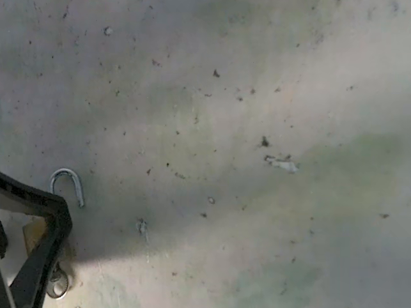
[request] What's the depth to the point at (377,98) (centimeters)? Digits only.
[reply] 16.9
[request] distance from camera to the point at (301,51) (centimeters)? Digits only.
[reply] 17.9
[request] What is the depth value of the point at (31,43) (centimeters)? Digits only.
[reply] 22.0
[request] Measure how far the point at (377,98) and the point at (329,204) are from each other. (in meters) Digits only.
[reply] 0.036
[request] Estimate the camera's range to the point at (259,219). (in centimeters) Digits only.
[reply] 17.0
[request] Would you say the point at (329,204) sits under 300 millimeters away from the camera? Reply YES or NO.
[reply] YES
